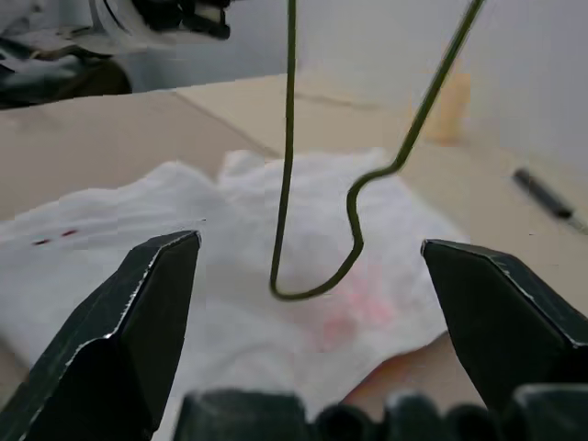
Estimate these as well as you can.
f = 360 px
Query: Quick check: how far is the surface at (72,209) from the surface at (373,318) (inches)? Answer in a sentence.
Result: The straight-line distance between the surface at (72,209) and the surface at (373,318) is 11.3 in.
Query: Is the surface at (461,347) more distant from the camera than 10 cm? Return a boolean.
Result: false
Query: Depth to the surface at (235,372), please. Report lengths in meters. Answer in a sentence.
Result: The distance between the lens and the surface at (235,372) is 0.217 m.
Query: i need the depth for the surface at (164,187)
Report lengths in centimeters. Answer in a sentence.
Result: Measured from the camera, the surface at (164,187) is 38.2 cm away.
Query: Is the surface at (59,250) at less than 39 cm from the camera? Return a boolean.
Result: true
